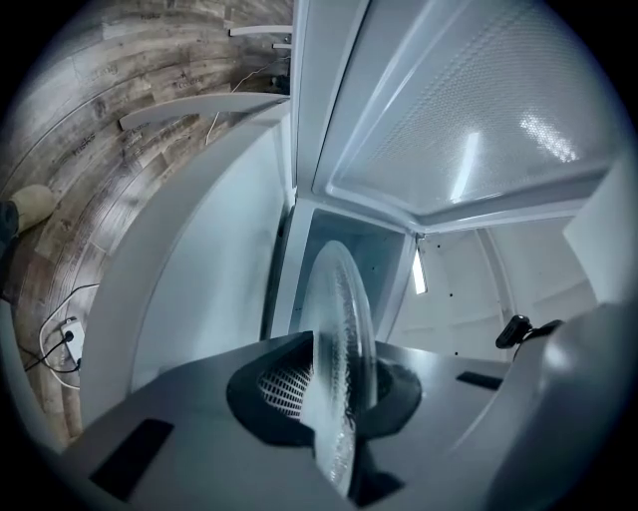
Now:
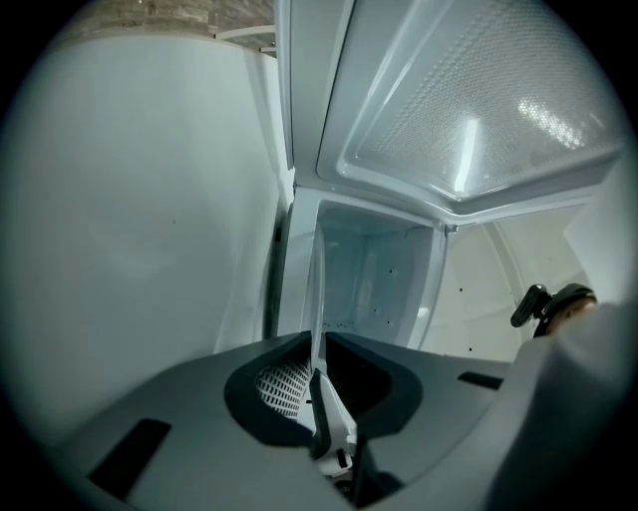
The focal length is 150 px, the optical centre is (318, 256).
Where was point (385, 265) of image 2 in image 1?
[369, 263]
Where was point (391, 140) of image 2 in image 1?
[363, 175]
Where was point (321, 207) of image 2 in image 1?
[315, 213]
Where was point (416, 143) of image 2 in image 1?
[380, 177]
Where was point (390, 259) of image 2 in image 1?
[373, 258]
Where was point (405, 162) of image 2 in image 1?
[375, 188]
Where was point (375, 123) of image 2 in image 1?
[351, 165]
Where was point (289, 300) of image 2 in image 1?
[286, 282]
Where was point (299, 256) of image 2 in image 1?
[295, 249]
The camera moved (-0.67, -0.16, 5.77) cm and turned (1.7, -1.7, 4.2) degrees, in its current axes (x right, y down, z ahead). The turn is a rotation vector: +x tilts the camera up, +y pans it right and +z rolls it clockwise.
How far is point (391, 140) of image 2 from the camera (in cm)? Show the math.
Same point in image 1: (363, 175)
Lens distortion: too large to triangulate
Depth by eye ~ 8.3 cm
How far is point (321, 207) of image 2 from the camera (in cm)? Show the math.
Same point in image 1: (315, 213)
Lens distortion: small
Corrected for the turn = (315, 213) rotated by (-1.7, 1.7, -4.2) degrees = (317, 218)
Parallax in y = 218 - 207 = 11 px
Pixels from centre = 218 - 256 = -38 px
Depth = (focal length * move down - pixels from centre * move ahead) / parallax = (150 * (-0.16) - (-38) * 5.77) / 11 = (-24 - (-219.26)) / 11 = 195.26 / 11 = 17.8 cm
